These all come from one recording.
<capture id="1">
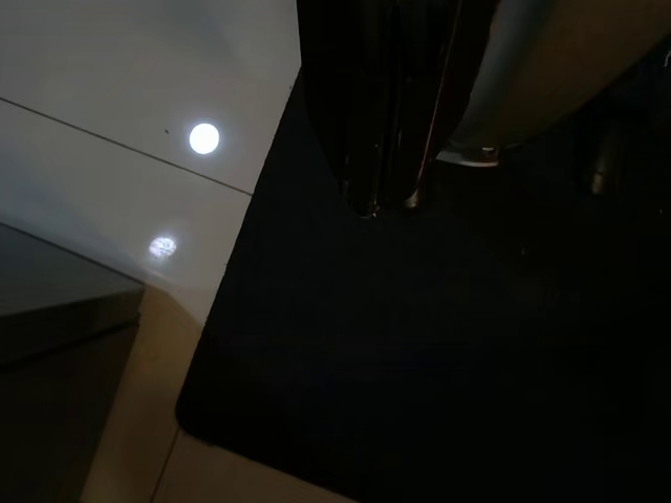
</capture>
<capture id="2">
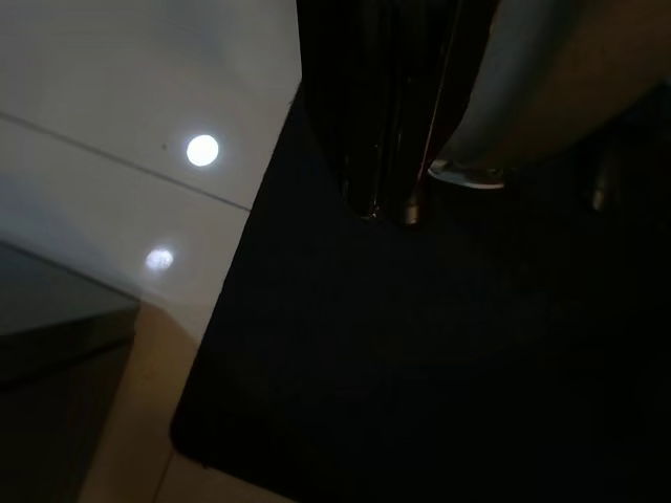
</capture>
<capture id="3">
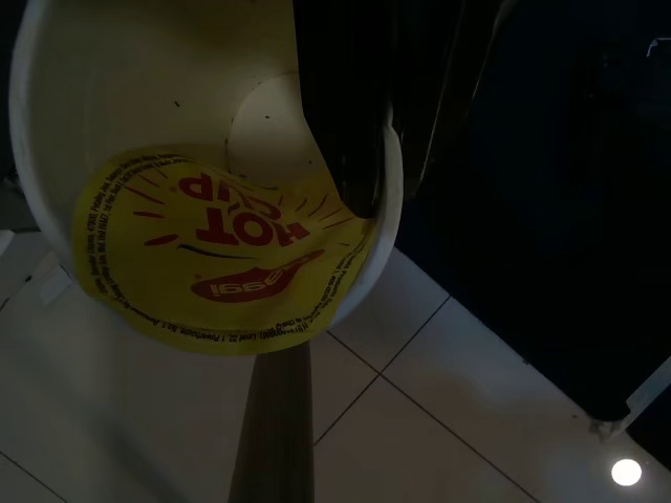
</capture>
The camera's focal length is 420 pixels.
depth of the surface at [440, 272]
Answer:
68.8 centimetres
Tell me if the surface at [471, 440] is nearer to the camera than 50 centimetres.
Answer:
no
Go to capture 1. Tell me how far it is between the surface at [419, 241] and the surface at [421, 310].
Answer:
10.6 centimetres
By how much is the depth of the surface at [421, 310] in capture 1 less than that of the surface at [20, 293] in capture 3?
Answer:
12.3 centimetres
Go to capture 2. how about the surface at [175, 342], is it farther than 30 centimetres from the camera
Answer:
yes
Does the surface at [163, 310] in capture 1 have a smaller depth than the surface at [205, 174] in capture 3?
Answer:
no
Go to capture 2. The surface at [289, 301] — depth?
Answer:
64.2 centimetres
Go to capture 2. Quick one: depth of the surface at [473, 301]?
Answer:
62.6 centimetres
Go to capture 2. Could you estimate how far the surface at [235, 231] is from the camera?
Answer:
65.4 centimetres
